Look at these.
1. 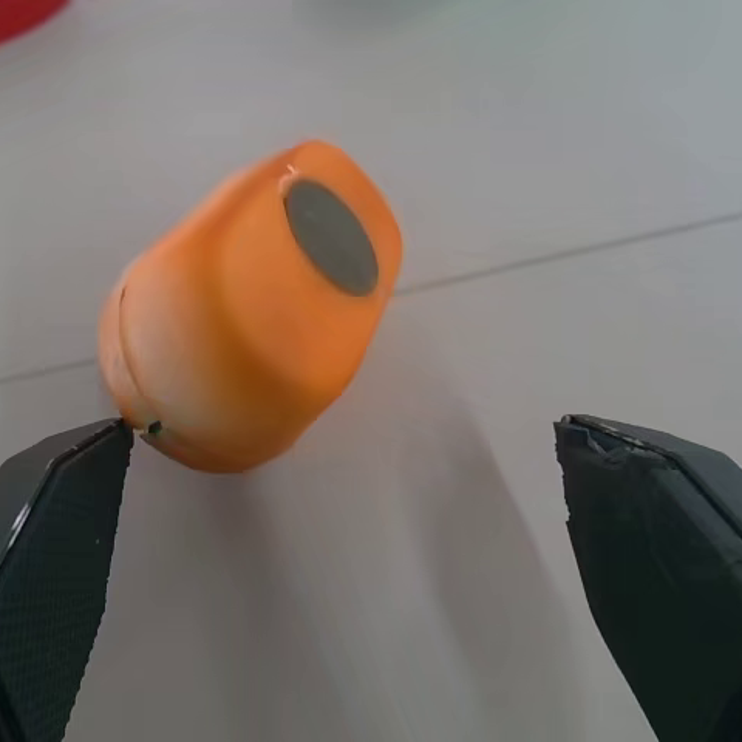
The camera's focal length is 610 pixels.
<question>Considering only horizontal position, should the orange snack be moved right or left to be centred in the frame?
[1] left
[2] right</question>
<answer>[2] right</answer>
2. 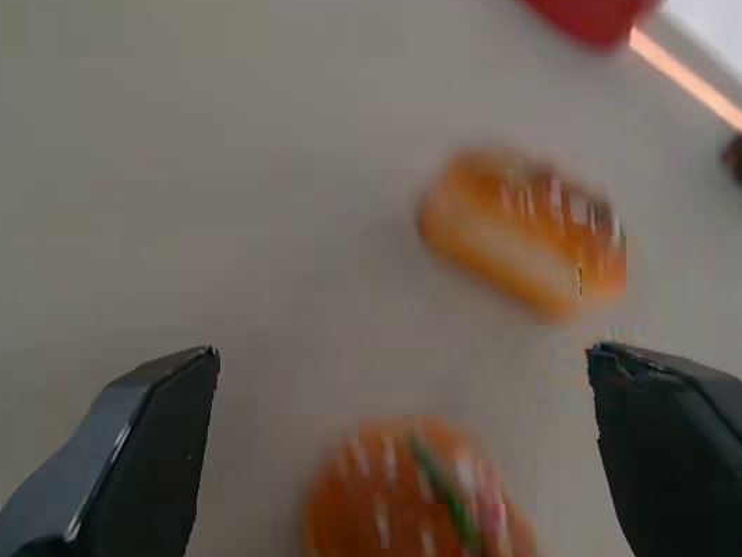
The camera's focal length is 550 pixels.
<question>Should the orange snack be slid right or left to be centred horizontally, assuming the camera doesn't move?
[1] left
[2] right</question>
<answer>[1] left</answer>
